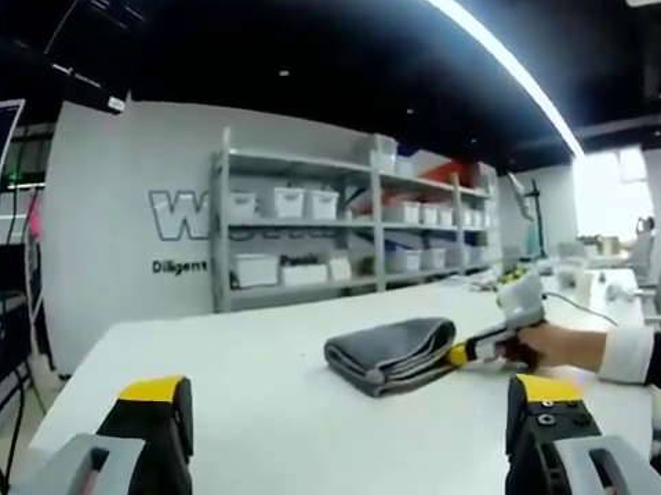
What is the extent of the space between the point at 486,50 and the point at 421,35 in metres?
0.700

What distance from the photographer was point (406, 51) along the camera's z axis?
2212 millimetres

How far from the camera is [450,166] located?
193.57 inches

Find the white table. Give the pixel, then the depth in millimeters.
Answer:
(286, 473), 209 millimeters

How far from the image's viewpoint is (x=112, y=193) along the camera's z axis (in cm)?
205.0

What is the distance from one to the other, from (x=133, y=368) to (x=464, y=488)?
562 millimetres

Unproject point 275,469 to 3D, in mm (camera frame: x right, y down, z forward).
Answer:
(-55, 208, 215)

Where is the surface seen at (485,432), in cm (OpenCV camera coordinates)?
(16.2, 19.7, 23.4)

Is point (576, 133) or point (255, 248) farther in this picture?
point (576, 133)

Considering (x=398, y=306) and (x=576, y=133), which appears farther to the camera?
(x=576, y=133)

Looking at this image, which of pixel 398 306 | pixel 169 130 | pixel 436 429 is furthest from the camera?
pixel 169 130

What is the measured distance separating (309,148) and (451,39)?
2.009m

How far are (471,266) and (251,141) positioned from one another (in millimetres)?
3362

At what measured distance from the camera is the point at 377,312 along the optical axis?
3.140 feet

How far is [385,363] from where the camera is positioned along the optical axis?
0.385m

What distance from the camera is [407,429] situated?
0.894 ft

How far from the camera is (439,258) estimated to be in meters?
3.689

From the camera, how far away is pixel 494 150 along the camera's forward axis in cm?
448.5

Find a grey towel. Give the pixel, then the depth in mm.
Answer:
[385, 349], 425 mm
